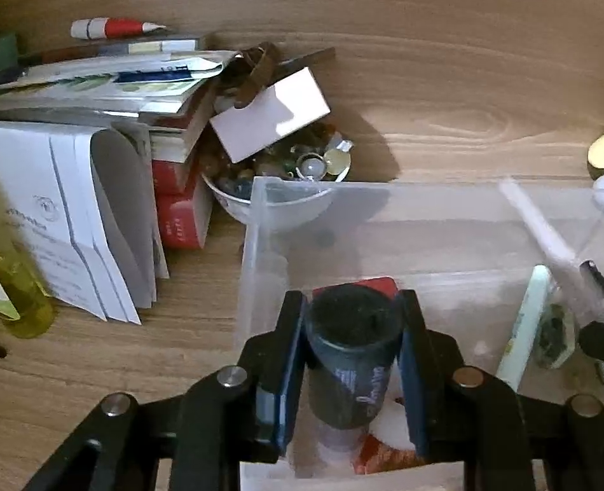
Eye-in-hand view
At what distance from the camera does the dark capped tube seen at (x=348, y=360) appear? (in centimeters) Format: JSON
Answer:
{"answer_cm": 10}
For this image, determine the depth of the surface at (x=353, y=15). (in centimeters) Format: JSON
Answer:
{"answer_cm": 26}
Give me the range from the camera to the surface at (x=263, y=51). (in centimeters) Format: JSON
Answer:
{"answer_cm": 23}
From the camera, how far is the small box seen at (x=272, y=118)? (in centimeters) Format: JSON
Answer:
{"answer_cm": 24}
How far away does the surface at (x=440, y=68) sit from the point where this was shot? (in centimeters) Format: JSON
Answer:
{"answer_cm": 29}
